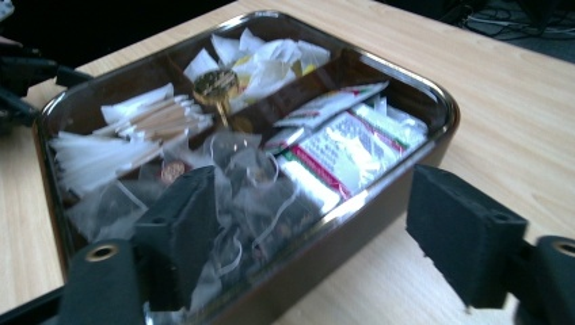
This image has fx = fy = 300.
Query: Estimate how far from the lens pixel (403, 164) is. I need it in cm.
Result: 16.7 centimetres
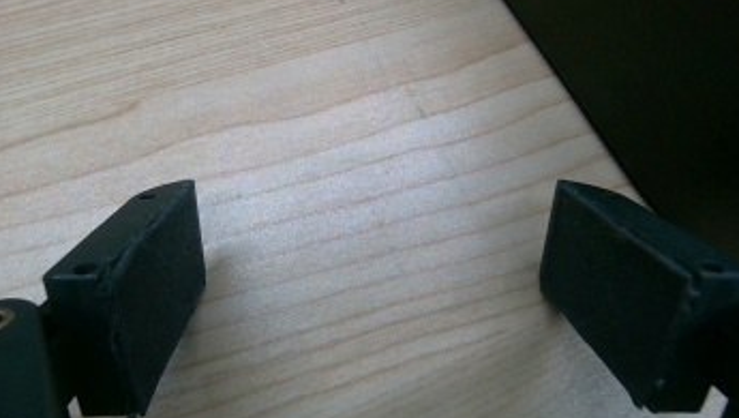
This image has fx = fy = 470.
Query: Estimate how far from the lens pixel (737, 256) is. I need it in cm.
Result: 10.3 centimetres
